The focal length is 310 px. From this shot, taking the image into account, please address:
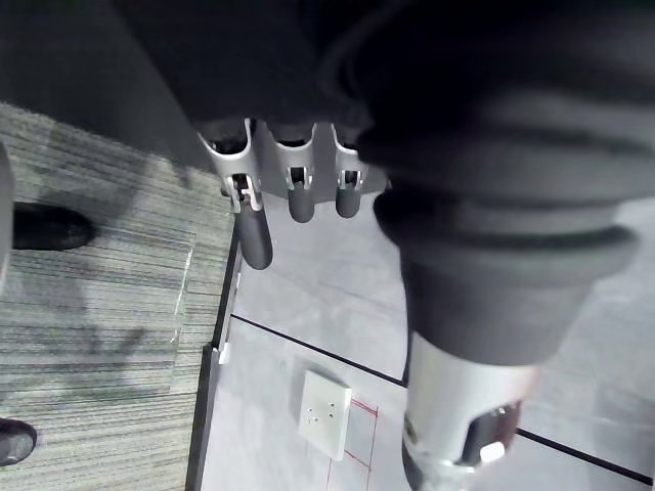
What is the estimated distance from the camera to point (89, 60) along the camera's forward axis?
17.3 cm

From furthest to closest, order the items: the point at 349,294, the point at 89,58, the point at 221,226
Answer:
the point at 221,226 → the point at 349,294 → the point at 89,58

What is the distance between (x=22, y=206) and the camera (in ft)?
1.447

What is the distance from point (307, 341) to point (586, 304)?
1.022 ft

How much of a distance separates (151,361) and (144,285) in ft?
0.472

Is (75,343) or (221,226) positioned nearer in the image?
(75,343)

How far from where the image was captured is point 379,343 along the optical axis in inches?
13.06

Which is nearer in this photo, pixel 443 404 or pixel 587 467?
pixel 443 404

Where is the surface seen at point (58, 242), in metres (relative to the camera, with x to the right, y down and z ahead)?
(-0.412, -0.019, 0.465)

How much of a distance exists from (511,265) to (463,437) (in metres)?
0.040

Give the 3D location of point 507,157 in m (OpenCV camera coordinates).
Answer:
(0.024, -0.014, 0.043)

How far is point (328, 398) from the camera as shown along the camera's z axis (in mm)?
379

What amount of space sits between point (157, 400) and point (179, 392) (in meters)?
0.039

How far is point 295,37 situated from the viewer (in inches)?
2.21

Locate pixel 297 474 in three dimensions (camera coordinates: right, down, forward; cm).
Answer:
(-4.9, 28.4, 40.6)

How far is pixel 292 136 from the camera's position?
0.380ft

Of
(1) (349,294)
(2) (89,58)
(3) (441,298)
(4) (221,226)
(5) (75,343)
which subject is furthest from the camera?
(4) (221,226)

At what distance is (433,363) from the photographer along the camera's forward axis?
0.065 m

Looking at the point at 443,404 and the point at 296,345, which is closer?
the point at 443,404

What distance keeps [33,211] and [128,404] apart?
0.358 metres

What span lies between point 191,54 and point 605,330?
0.252 m

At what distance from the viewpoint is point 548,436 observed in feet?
0.690

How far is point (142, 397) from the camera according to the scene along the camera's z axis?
57.7 cm
